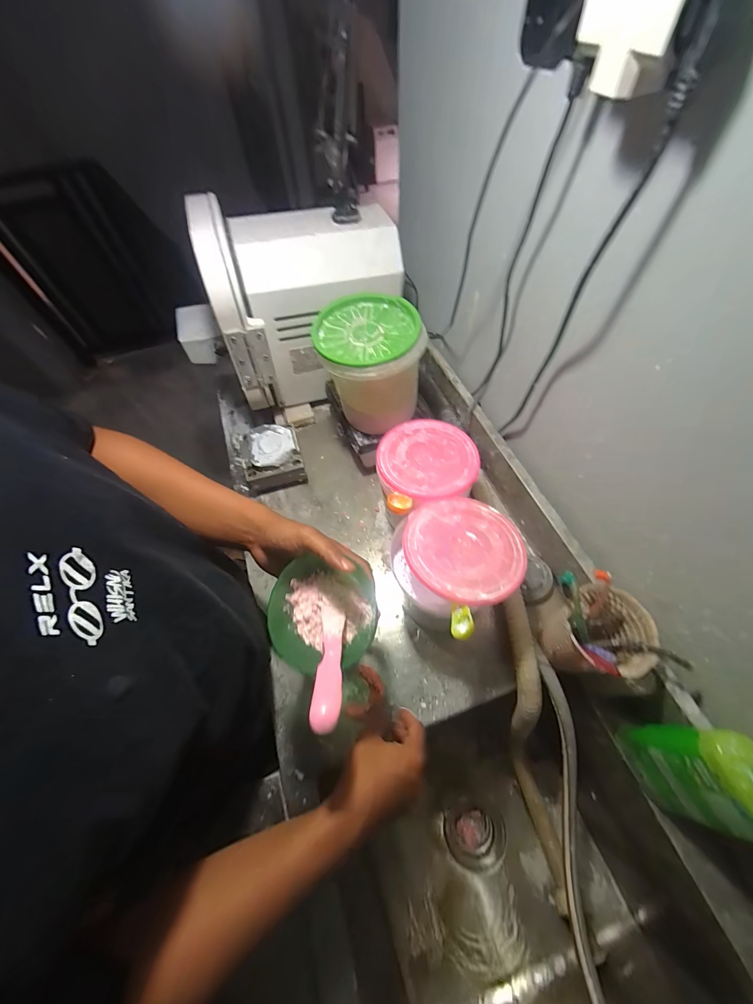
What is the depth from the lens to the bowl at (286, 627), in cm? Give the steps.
Edge pixels: (311, 555), (312, 678)
Real size across the line of sight ≈ 13.9 cm
Size in pixels = √((312 - 311)² + (678 - 555)²) = 123 px
Focal length ≈ 340 px
Depth = focal length · real size / size in pixels = 340 · 13.9 / 123 = 38.4 cm
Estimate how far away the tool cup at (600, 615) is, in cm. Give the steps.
Edge pixels: (537, 633), (659, 633)
Real size across the line of sight ≈ 16.8 cm
Size in pixels = 659 - 537 = 122 px
Depth = focal length · real size / size in pixels = 340 · 16.8 / 122 = 46.8 cm
